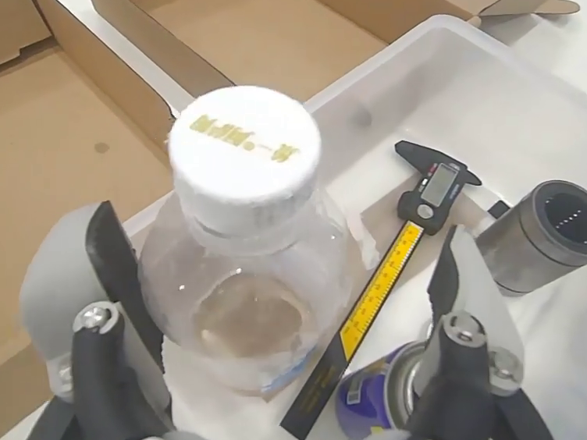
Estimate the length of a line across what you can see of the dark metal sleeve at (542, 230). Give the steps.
Real size ≈ 5.1 cm
Edges: (525, 196), (565, 275)
Size in the image = sqrt((565 - 525)^2 + (275 - 196)^2) = 89 px
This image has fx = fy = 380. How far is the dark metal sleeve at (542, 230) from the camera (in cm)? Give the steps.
Depth = focal length * real size / size in the image = 380 * 5.1 / 89 = 21.8 cm
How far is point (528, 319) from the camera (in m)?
0.25
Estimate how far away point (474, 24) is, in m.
0.31
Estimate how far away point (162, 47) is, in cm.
31.2
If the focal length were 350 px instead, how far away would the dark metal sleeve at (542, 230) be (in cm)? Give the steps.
Depth = focal length * real size / size in the image = 350 * 5.1 / 89 = 20.1 cm
